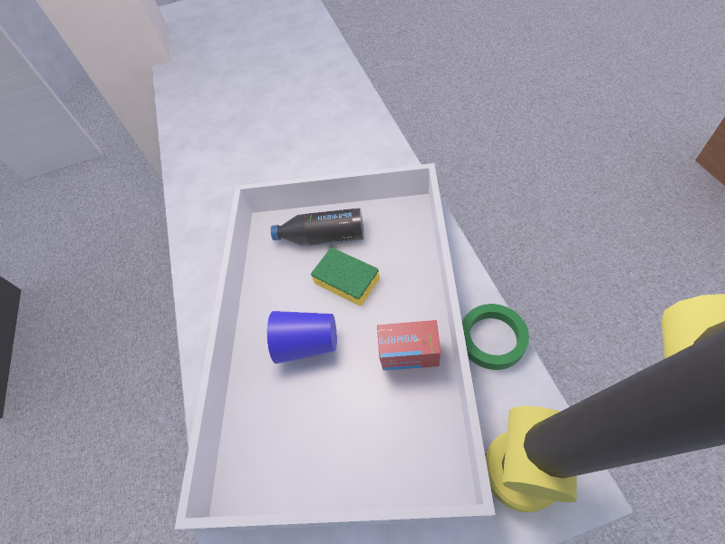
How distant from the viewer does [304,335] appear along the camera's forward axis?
0.677m

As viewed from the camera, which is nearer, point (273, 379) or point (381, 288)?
point (273, 379)

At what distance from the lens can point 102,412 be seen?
1.676m

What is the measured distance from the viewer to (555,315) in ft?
5.467

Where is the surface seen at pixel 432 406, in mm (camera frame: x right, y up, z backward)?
(107, -206, -668)

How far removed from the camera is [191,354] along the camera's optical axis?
772 millimetres

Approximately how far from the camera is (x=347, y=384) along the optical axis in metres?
0.703

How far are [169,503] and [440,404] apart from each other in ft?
4.104

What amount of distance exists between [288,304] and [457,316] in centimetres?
31.0

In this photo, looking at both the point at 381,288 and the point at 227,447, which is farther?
the point at 381,288

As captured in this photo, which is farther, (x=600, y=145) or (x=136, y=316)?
(x=600, y=145)

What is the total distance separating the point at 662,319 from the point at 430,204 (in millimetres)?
550

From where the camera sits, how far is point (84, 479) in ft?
5.080

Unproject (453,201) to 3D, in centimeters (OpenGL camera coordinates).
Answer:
(42.4, 32.7, -203.4)

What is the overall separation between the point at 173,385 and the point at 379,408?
51.13 inches

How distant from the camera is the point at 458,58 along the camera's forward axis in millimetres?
2640

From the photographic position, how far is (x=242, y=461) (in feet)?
2.161
